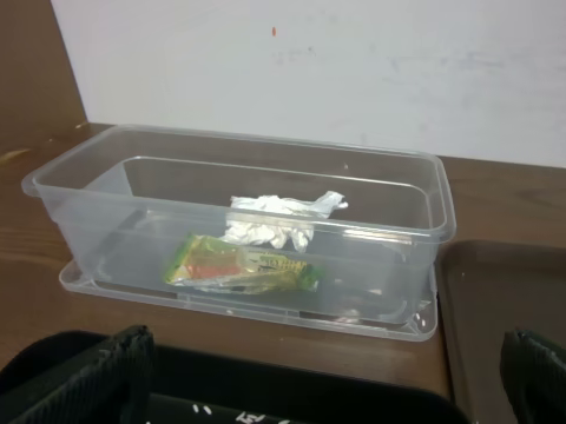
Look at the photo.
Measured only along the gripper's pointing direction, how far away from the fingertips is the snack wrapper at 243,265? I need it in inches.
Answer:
7.0in
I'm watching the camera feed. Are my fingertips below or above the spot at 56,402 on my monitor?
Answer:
above
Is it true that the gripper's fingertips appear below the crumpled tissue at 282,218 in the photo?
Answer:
yes
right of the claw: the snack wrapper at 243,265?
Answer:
no
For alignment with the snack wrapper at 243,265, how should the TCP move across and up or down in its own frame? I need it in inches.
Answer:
2.6in left / 3.7in down
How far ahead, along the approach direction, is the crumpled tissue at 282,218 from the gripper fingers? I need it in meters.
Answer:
0.159m
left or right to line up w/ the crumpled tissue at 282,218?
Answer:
left
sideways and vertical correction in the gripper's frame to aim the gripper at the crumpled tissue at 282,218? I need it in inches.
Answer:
1.2in left / 1.8in down
